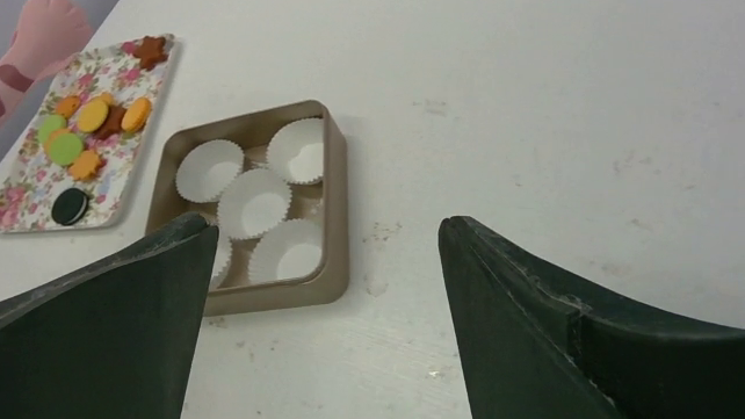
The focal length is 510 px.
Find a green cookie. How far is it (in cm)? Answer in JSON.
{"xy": [66, 146], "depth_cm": 64.9}
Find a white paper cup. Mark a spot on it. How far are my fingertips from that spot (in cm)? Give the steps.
Where the fingertips would meet: pixel (325, 222), depth ~ 14.9 cm
White paper cup: pixel (254, 201), depth ~ 52.0 cm
Ahead = object depth - fingertip depth = 52.0 - 14.9 = 37.1 cm
Right of the fingertips ~ -8.0 cm
Down from the fingertips ~ 2.3 cm
Straight-line distance = sqrt(ahead**2 + right**2 + down**2) = sqrt(37.1**2 + (-8.0)**2 + 2.3**2) = 38.0 cm
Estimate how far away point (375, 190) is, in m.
0.481
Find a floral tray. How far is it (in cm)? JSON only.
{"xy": [105, 69], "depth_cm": 74.1}
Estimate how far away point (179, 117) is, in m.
0.634
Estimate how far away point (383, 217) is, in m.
0.463
